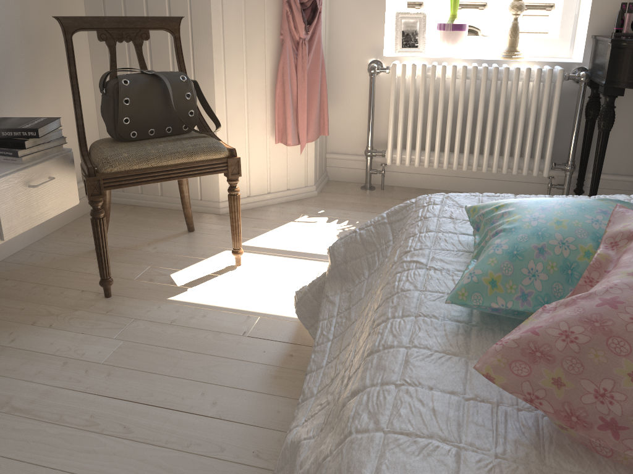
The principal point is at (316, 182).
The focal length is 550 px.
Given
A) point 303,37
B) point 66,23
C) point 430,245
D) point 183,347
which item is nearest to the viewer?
point 430,245

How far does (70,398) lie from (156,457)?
320mm

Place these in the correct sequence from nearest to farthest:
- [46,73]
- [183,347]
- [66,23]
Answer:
[183,347] → [66,23] → [46,73]

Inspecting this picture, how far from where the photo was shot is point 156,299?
182 centimetres

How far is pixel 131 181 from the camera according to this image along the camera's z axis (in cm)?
177

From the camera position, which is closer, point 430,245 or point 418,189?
point 430,245

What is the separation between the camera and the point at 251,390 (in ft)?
4.56

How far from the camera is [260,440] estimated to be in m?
1.23

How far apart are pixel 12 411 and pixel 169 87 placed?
107cm

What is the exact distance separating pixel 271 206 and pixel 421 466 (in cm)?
216

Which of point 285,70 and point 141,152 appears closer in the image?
point 141,152

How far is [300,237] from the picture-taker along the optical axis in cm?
232

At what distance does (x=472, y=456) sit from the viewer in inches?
21.6

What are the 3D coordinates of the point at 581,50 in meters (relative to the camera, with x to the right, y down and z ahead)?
(1.28, -0.64, 2.64)

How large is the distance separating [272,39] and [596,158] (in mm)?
1541

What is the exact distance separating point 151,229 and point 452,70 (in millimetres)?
1570

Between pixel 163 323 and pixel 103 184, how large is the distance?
48 cm

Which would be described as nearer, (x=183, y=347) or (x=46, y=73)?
(x=183, y=347)

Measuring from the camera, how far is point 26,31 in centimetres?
211

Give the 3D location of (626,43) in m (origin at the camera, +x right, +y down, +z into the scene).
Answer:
(1.26, -0.56, 2.21)

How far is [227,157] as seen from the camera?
1.95 m

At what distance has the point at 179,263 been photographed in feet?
6.77

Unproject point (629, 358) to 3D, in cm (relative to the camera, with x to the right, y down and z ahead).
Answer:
(31, 17, 54)
